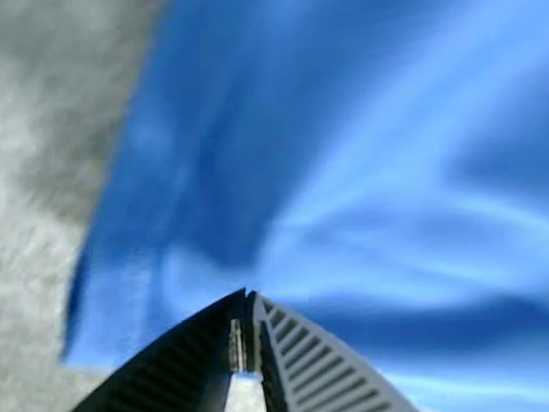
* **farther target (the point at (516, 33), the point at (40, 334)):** the point at (40, 334)
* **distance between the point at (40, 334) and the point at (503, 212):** 5.4 in
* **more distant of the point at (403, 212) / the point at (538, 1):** the point at (403, 212)
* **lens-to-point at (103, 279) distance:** 5.7 in
